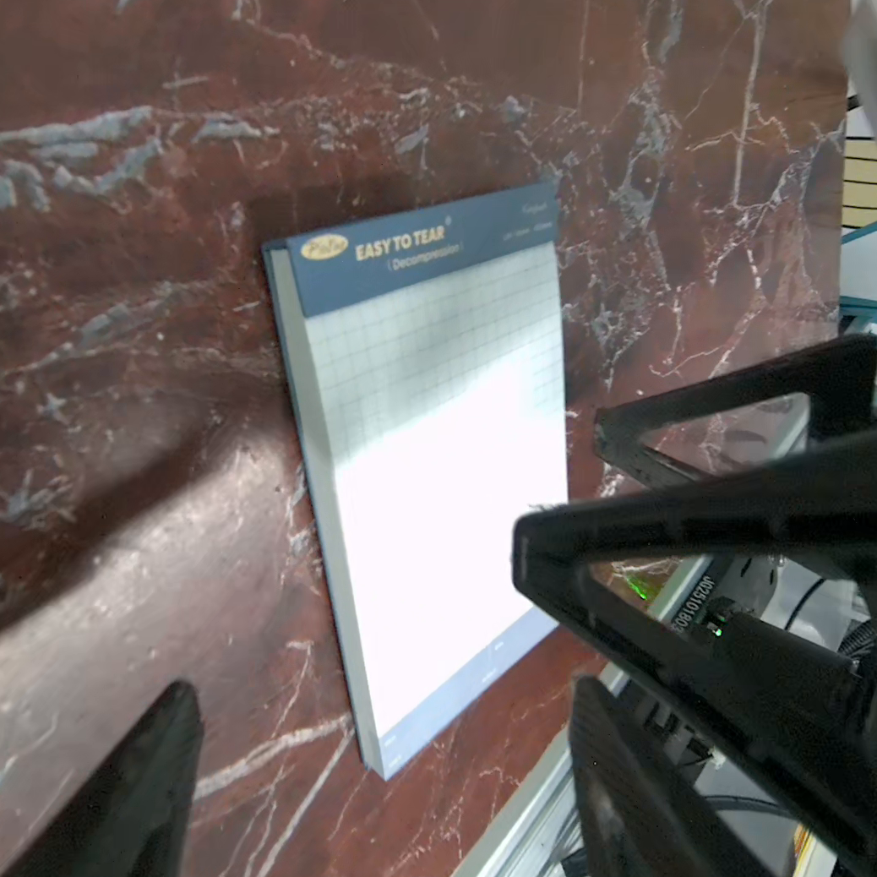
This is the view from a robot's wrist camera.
Input: If the end effector should aim straight at the dark blue header at pixel (358, 261), what in-plane move is needed? No need to be exact.
Output: left by 5 millimeters / up by 52 millimeters
Input: Tell me the along-axis distance from the gripper's tips to the dark blue header at pixel (358, 261). No need to be exact.
Output: 66 millimeters
